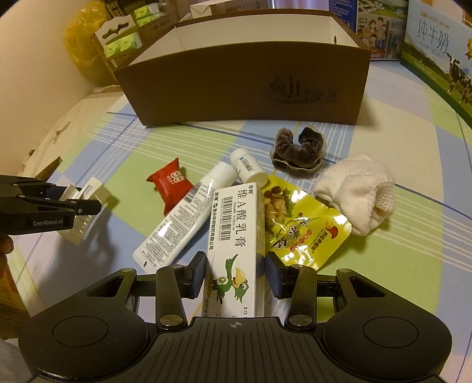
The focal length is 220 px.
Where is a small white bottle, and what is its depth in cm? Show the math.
Pixel: (248, 168)
Edge pixels: (238, 176), (258, 161)
Span in the image = √((258 - 238)² + (176 - 161)²) = 25 px
Physical span ≈ 2.5 cm
Distance from the camera = focal length · physical span / span in the image = 220 · 2.5 / 25 = 22.0 cm
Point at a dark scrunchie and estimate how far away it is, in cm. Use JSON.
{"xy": [298, 153], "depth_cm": 21.9}
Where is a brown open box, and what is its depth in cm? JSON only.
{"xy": [245, 88], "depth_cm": 25.1}
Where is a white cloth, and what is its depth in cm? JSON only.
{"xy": [357, 191], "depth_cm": 16.1}
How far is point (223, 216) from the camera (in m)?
0.15
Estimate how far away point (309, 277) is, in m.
0.09
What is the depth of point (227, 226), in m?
0.15
